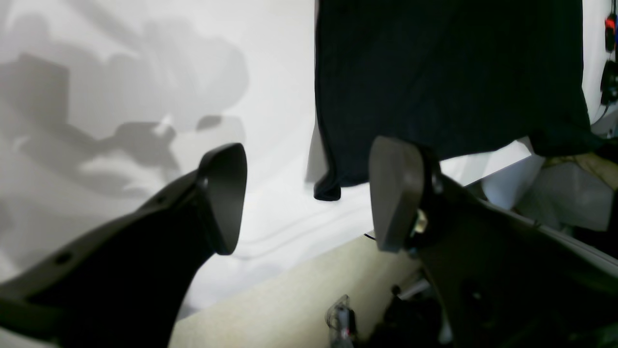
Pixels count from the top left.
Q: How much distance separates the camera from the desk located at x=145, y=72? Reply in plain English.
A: Roughly 7.2 inches.
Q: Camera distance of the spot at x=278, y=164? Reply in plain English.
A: It's 10.3 inches away.
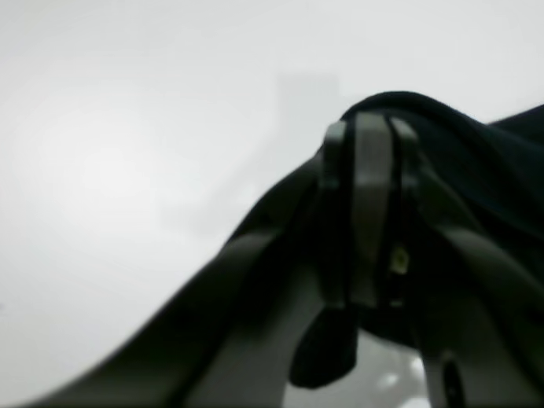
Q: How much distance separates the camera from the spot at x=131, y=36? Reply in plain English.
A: Roughly 12.5 inches.
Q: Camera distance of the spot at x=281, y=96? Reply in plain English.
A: It's 11.1 inches away.
